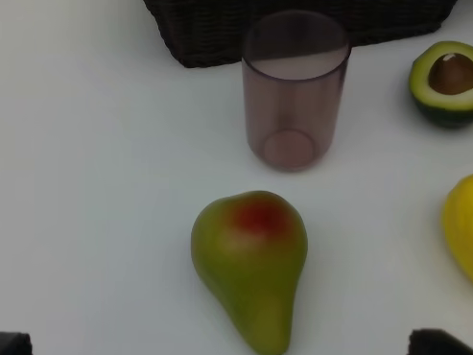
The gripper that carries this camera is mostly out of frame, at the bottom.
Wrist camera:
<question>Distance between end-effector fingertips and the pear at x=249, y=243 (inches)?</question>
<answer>roughly 8.4 in</answer>
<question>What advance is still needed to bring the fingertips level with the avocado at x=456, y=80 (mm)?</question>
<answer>Close to 316 mm.</answer>
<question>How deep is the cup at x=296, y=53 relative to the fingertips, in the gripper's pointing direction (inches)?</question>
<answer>11.8 in.</answer>
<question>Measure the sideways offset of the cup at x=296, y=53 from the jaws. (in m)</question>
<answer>It's 0.060 m right.</answer>
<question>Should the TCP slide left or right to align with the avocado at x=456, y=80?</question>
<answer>Right, as far as I can tell.</answer>
